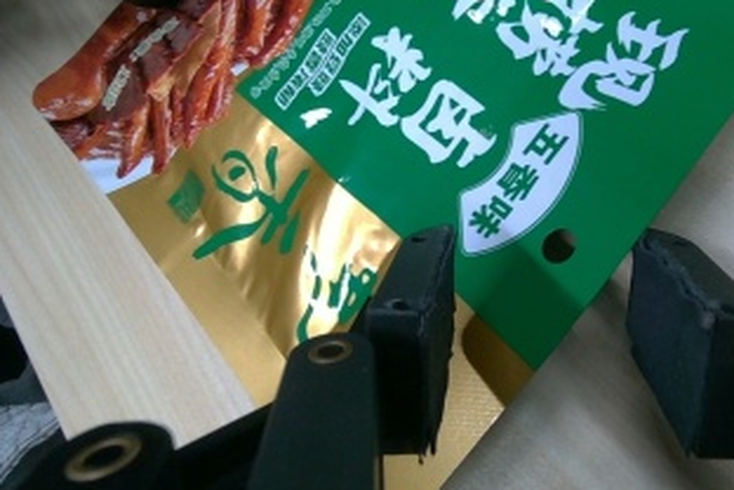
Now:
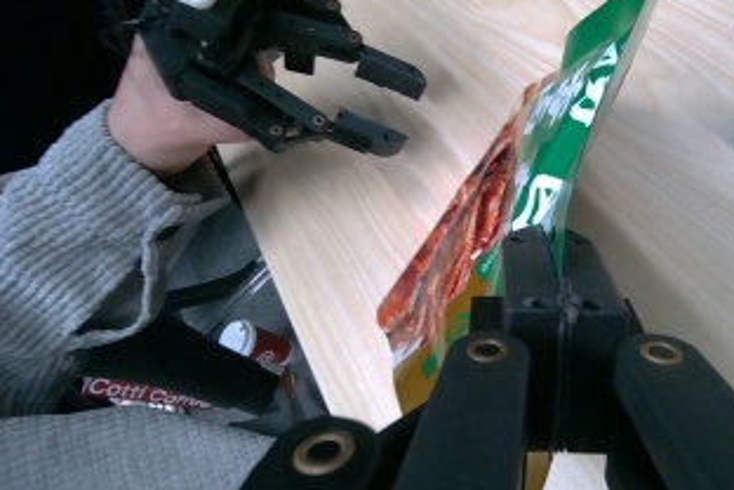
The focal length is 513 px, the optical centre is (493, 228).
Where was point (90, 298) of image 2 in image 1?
out of view
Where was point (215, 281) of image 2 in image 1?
hidden
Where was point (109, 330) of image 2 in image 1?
out of view
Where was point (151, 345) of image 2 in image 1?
out of view
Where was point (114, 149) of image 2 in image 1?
out of view
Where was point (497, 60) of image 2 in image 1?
out of view
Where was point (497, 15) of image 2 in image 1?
out of view
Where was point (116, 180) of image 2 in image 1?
out of view
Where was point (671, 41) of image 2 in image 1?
out of view
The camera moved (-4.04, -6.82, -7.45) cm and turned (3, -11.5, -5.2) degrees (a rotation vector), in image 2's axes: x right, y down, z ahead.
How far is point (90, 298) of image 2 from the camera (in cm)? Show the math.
In image 1: out of view, so can't triangulate
Depth ≈ 34.3 cm
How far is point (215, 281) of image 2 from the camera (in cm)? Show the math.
In image 1: hidden, so can't triangulate
Depth ≈ 134.3 cm
